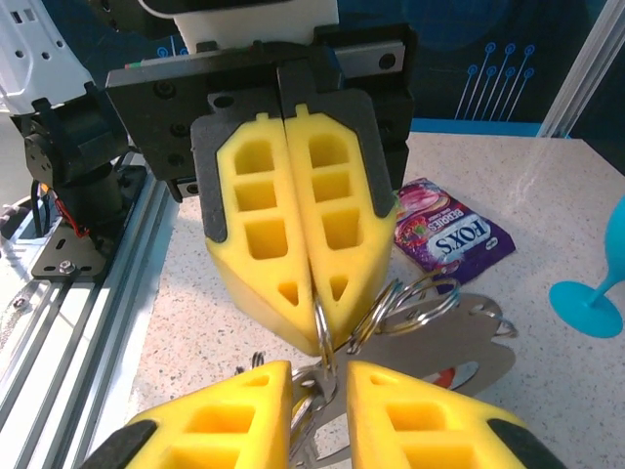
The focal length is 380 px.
What advance is still needed to bring the fingertips level with the purple snack wrapper near <441, 234>?
1: 8.2 cm
2: 32.7 cm
3: 20.6 cm
4: 13.0 cm
2: 32.7 cm
Which way is the purple snack wrapper near <441, 234> from the gripper, left or right?
1: left
2: right
2: right
